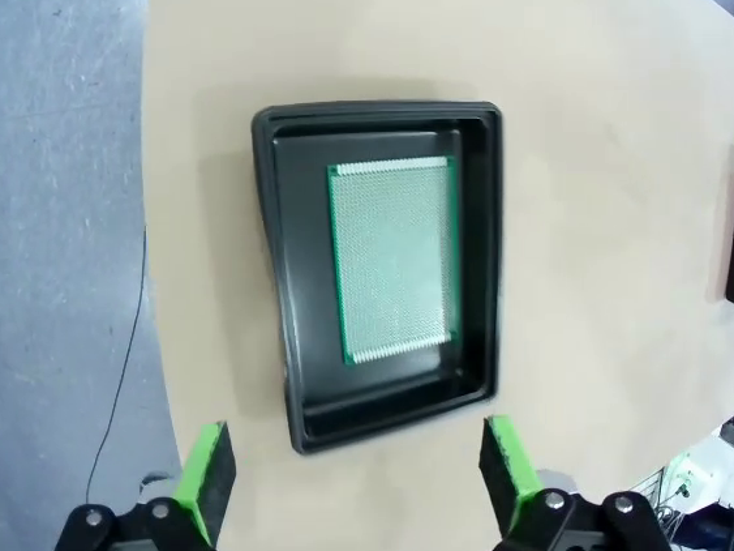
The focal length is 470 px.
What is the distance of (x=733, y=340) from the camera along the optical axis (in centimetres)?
51.6

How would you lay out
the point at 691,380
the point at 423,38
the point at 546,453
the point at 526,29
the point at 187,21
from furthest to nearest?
the point at 691,380 > the point at 546,453 > the point at 526,29 > the point at 423,38 > the point at 187,21

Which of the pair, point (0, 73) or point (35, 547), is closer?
point (0, 73)

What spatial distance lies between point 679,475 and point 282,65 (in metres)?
1.053

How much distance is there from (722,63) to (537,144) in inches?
13.50

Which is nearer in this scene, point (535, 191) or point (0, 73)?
point (535, 191)

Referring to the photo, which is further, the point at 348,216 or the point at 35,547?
the point at 35,547

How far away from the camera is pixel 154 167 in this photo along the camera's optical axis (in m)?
0.217

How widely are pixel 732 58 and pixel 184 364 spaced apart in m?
0.646

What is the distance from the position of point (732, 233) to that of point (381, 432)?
1.634ft

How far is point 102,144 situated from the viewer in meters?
0.917

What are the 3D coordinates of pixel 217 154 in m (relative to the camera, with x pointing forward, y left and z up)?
(0.227, 0.077, 0.062)

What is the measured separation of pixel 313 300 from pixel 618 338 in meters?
0.294

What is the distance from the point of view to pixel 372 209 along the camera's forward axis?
0.264 metres

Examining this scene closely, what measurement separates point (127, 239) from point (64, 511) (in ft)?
2.813

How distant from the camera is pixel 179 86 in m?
0.211

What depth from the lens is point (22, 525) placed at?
1015 millimetres

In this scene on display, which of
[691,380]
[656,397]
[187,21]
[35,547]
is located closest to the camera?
[187,21]

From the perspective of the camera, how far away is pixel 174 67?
8.18 inches

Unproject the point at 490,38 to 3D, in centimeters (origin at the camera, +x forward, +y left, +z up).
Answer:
(27.2, -8.1, 15.4)

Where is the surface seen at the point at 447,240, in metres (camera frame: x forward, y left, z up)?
(0.289, -0.050, 0.022)

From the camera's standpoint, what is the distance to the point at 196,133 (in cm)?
22.1

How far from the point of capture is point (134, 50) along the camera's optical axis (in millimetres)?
888
